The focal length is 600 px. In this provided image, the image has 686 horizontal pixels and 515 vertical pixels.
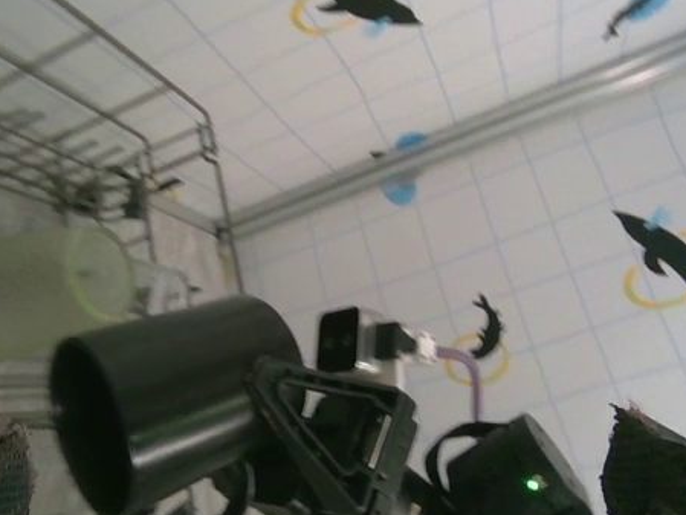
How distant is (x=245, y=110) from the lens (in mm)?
658

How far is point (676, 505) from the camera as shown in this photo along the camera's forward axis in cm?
8.0

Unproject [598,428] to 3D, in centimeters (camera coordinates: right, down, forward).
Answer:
(30.1, 20.2, 72.5)

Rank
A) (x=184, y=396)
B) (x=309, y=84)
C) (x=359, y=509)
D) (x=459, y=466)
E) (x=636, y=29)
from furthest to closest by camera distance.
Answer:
(x=636, y=29) → (x=309, y=84) → (x=459, y=466) → (x=359, y=509) → (x=184, y=396)

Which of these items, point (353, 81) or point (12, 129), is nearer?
point (12, 129)

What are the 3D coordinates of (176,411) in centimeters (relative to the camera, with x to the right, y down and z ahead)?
(-6.8, 6.3, 24.2)

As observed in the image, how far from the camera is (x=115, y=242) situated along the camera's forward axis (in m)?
0.36

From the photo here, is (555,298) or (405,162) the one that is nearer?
(555,298)

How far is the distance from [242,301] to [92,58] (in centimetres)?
33.5

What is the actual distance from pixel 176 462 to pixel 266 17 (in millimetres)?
413

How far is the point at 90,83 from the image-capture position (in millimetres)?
543

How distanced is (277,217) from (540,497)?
0.63 meters

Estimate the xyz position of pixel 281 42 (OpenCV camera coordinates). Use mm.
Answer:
(-59, -206, 566)

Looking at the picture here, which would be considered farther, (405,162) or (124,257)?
(405,162)

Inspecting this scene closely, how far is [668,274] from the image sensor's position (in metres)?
0.73

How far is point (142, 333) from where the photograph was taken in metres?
0.26

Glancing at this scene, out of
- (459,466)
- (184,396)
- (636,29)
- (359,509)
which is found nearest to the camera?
(184,396)

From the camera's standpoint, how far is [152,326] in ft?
0.86

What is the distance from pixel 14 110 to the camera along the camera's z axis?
1.750 ft

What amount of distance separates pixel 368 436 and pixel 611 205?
0.60 m

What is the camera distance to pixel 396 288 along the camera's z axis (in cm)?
83.9

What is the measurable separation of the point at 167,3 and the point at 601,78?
55.9cm

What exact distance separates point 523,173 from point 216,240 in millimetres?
444
